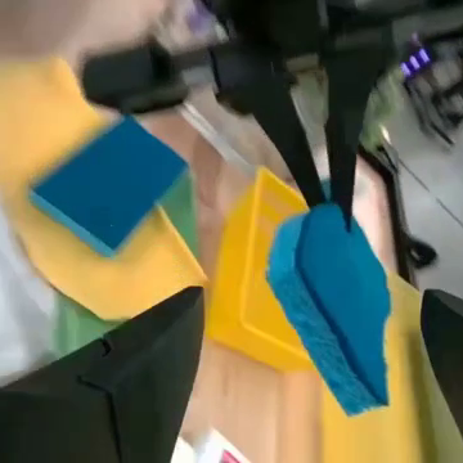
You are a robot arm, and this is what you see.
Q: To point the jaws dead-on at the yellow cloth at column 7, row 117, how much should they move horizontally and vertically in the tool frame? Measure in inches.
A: 7.2 inches to the left, 1.2 inches up
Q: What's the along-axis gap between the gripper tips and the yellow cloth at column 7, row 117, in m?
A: ~0.180 metres
